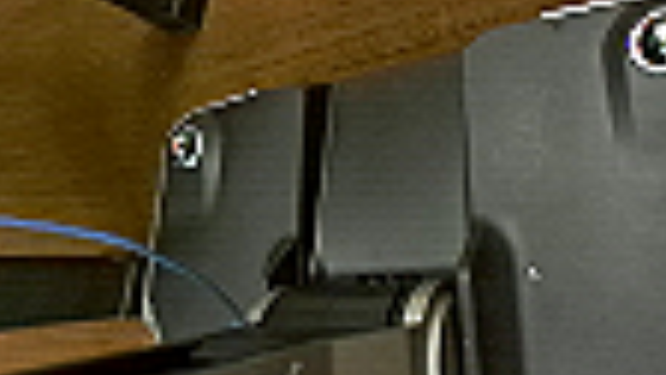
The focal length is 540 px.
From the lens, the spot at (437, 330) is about 15.1 inches away.
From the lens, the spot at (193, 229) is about 26.2 inches away.
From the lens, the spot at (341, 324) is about 15.9 inches away.
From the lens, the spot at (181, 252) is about 26.3 inches away.
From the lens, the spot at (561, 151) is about 17.0 inches away.
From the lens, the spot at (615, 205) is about 16.0 inches away.
